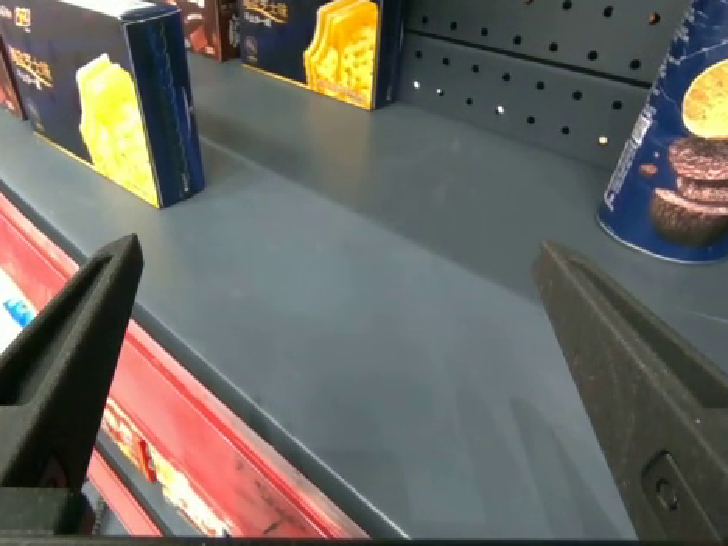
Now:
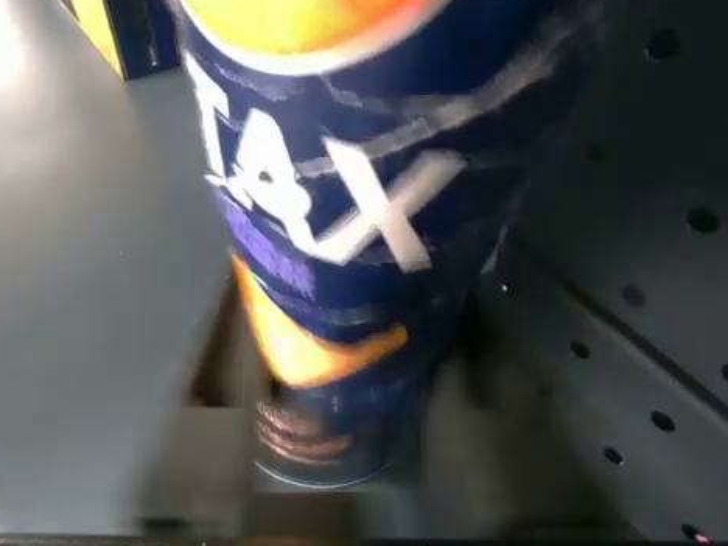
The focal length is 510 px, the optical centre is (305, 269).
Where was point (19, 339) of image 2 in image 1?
[463, 212]
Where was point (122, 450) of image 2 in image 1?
[567, 241]
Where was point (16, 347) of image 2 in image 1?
[467, 215]
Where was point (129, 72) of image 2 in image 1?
[379, 82]
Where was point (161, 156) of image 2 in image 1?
[426, 127]
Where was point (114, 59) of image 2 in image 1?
[364, 77]
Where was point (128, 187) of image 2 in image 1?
[429, 143]
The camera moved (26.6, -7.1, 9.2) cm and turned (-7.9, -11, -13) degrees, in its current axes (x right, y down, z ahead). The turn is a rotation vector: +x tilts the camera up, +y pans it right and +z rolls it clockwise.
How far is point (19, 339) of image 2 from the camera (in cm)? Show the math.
Same point in image 1: (463, 212)
Lens distortion: small
Without the rotation = (463, 212) rotated by (7.9, 11, 13) degrees = (601, 185)
Shift in x = 601 - 19 = 582 px
Pixels from centre = 601 - 305 = 296 px
Depth = (focal length * move right - pixels from centre * move ahead) / shift = (510 * 26.6 - 296 * 9.2) / 582 = (13566 - 2723.2) / 582 = 10842.8 / 582 = 18.6 cm
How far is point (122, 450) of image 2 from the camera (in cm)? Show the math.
Same point in image 1: (567, 241)
Lens distortion: small
Without the rotation = (567, 241) rotated by (7.9, 11, 13) degrees = (717, 242)
Shift in x = 717 - 122 = 595 px
Pixels from centre = 717 - 305 = 412 px
Depth = (focal length * move right - pixels from centre * move ahead) / shift = (510 * 26.6 - 412 * 9.2) / 595 = (13566 - 3790.4) / 595 = 9775.6 / 595 = 16.4 cm
